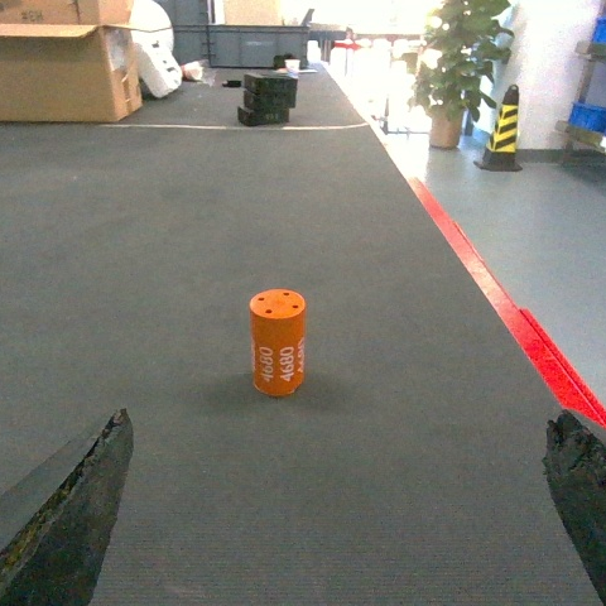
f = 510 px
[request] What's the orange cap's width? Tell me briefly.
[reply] roughly 42 mm
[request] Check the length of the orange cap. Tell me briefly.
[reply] 89 mm end to end.
